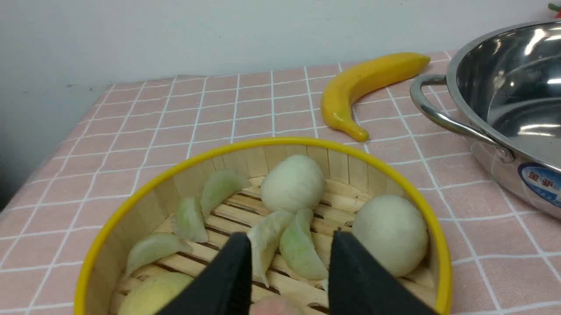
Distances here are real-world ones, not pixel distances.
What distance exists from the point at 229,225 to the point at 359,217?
109mm

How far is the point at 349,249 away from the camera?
0.10m

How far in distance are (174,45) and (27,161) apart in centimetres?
33.6

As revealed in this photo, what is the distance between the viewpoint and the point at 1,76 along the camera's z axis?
1.814 ft

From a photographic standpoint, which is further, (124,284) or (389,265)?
(124,284)

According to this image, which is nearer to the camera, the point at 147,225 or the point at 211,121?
the point at 147,225

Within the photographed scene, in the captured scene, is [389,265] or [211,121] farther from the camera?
[211,121]

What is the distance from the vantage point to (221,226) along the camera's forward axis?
12.59 inches

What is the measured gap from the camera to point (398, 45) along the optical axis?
542 millimetres

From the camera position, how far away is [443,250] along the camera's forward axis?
234 millimetres

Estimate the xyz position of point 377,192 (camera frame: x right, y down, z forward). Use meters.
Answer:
(0.076, 0.024, 0.316)

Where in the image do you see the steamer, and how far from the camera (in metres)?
[281, 140], 0.336 metres

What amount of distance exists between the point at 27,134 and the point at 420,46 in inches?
23.61

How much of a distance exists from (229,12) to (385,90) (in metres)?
0.22

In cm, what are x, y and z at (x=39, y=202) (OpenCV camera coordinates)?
(-23.0, 3.8, 37.7)

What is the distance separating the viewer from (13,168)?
661 millimetres

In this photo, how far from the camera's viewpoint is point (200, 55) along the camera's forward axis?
543 millimetres

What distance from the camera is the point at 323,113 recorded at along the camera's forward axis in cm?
42.1
